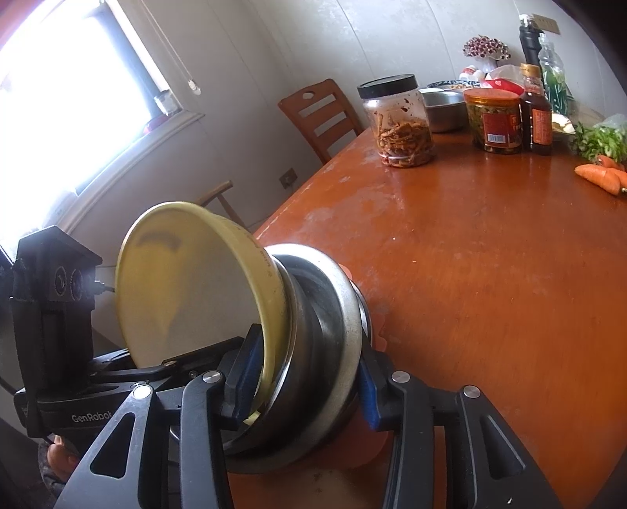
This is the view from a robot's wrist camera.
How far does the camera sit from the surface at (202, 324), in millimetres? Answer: 136 millimetres
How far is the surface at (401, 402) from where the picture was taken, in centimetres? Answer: 6.7 centimetres
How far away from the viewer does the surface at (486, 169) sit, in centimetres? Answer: 25.0 centimetres
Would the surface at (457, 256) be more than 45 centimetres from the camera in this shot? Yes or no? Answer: no
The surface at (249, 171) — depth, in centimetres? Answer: 106.0 centimetres
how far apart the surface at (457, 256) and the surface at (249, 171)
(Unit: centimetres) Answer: 106.1 centimetres
